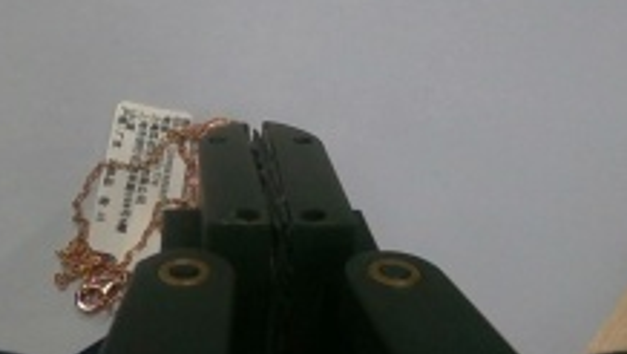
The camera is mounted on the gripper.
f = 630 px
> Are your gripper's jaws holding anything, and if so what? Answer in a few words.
Nothing visible between the jaws
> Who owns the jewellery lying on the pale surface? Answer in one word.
Unknown
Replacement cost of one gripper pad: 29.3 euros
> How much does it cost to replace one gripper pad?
Replacing one gripper pad costs 29.3 euros.
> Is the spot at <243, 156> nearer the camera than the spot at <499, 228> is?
yes
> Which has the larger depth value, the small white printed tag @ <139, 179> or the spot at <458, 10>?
the spot at <458, 10>
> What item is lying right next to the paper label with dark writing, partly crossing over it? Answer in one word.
Chain
